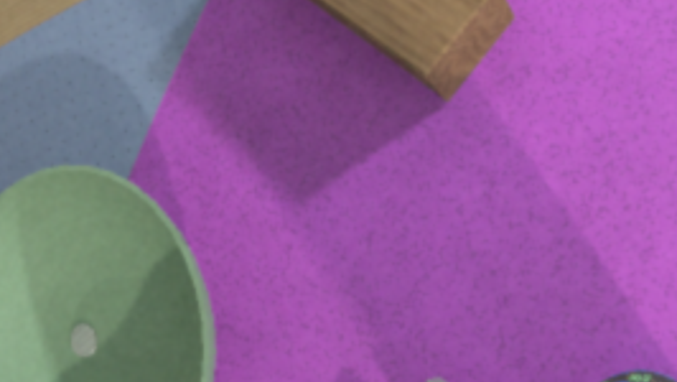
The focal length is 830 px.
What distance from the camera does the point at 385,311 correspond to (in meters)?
0.425

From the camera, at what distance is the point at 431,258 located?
1.378 feet

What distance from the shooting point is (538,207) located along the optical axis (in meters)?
0.404

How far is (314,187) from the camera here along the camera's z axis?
45.0cm

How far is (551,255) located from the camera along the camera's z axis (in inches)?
15.67

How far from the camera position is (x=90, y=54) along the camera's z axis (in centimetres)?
52.5

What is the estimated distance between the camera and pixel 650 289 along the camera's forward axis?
378 mm
